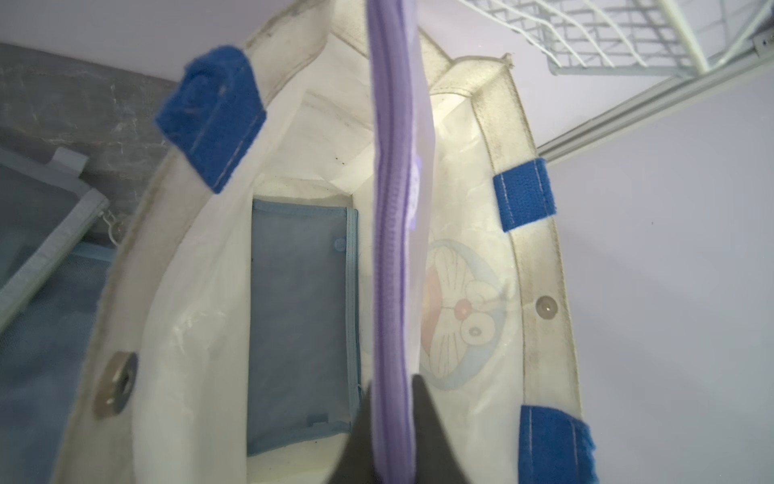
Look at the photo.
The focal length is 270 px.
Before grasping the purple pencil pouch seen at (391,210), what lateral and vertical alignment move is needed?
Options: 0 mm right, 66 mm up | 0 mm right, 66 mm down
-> 0 mm right, 66 mm up
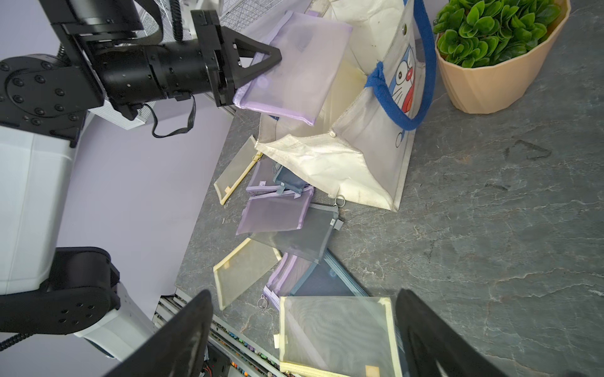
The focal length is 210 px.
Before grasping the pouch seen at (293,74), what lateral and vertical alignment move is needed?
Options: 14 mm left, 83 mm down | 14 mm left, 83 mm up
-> 14 mm left, 83 mm up
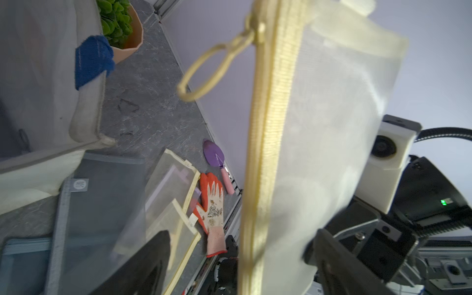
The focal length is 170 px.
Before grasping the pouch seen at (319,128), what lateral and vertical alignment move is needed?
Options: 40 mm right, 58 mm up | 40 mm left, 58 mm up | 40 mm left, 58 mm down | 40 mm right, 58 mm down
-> 40 mm right, 58 mm up
